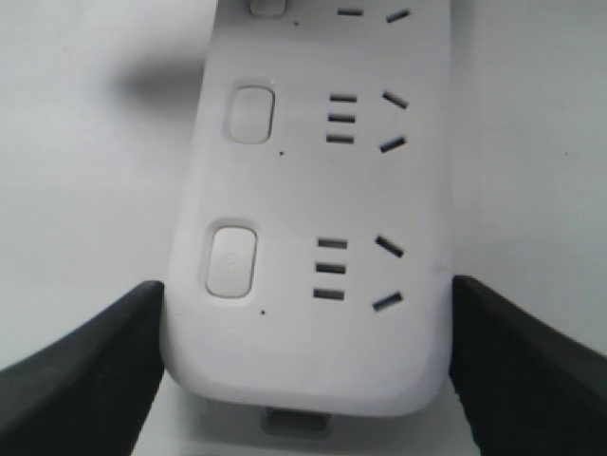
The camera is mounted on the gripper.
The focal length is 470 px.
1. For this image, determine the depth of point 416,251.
Roughly 4.1 in.
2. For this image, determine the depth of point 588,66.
Roughly 6.5 in.
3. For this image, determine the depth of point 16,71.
Roughly 6.5 in.
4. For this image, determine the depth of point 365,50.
Roughly 4.8 in.
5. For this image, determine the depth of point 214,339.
Roughly 4.0 in.
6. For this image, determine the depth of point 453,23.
Roughly 6.7 in.
